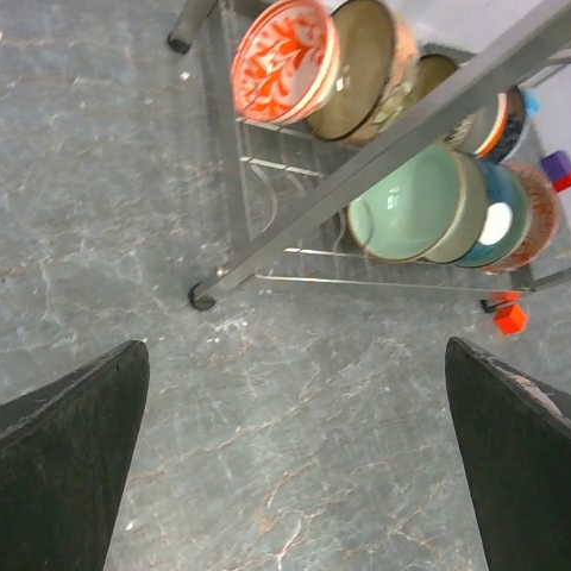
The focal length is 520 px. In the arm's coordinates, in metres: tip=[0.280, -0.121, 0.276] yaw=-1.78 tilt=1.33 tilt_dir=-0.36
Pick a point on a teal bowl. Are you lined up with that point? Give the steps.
Teal bowl: at (402, 213)
Going straight down, the gripper lands at: (100, 442)
Offset right in the picture ≈ 0.233 m
Offset up in the picture ≈ 0.218 m
Picture right, in the arm's axes = (cos(yaw), sin(yaw)) = (cos(-1.78), sin(-1.78)) = (-0.208, -0.978)
Picture up, in the arm's axes = (-sin(yaw), cos(yaw)) = (0.978, -0.208)
Move = offset right × picture right + offset up × picture up = 0.233 × (-0.208, -0.978) + 0.218 × (0.978, -0.208) = (0.165, -0.273) m
Target = tip + move = (0.280, -0.121) + (0.165, -0.273) = (0.445, -0.394) m
Distance to move = √(0.165² + (-0.273)²) = 0.319 m
Lined up (within 0.02 m)? 0.319 ≥ 0.02, so no
